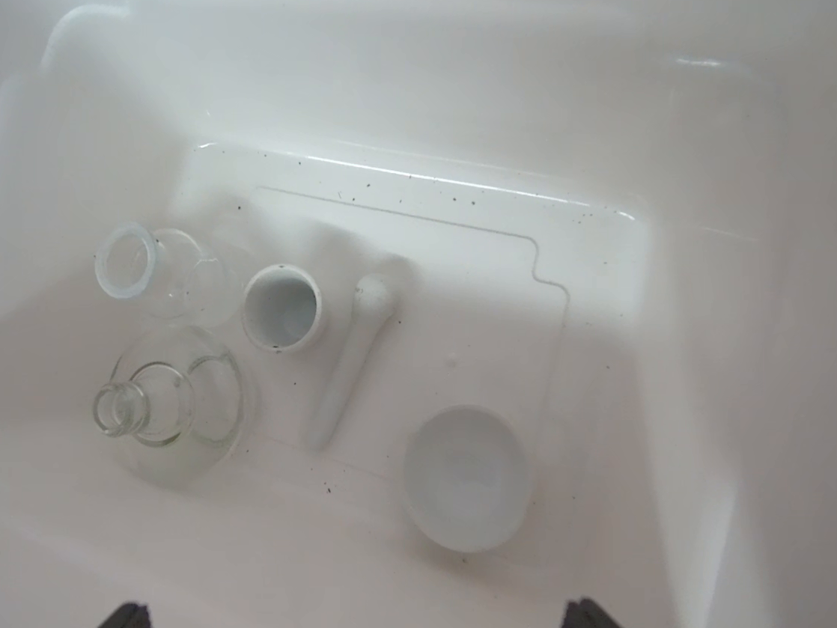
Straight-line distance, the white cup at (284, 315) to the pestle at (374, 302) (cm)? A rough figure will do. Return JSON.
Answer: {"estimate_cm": 5}
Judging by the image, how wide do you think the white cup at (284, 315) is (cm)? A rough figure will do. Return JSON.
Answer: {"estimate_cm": 4}
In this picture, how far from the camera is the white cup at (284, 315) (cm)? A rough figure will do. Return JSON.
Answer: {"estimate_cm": 27}
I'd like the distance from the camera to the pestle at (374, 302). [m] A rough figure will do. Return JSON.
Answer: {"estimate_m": 0.27}
